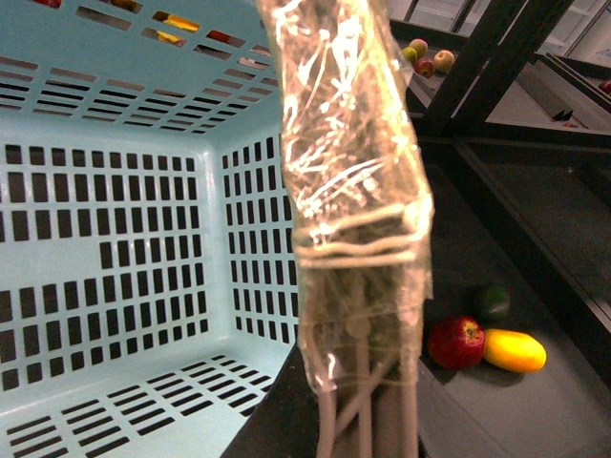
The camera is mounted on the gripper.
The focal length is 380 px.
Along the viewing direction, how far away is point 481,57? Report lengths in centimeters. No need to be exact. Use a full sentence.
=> Point 481,57 sits 82 cm from the camera.
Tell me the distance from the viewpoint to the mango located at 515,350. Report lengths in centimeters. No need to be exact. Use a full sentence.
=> Looking through the camera, the mango located at 515,350 is about 60 cm away.
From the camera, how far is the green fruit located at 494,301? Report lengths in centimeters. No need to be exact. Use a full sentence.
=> The camera sees the green fruit located at 494,301 at a depth of 66 cm.
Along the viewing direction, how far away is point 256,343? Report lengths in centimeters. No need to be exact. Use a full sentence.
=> Point 256,343 appears at a camera distance of 34 cm.
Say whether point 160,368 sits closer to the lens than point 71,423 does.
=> no
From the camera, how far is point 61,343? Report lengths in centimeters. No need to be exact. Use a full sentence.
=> Point 61,343 appears at a camera distance of 29 cm.
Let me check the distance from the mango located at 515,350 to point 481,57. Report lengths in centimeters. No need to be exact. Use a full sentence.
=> Measured in 3D, the distance from the mango located at 515,350 to point 481,57 is 61 cm.
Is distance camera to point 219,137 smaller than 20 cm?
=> no
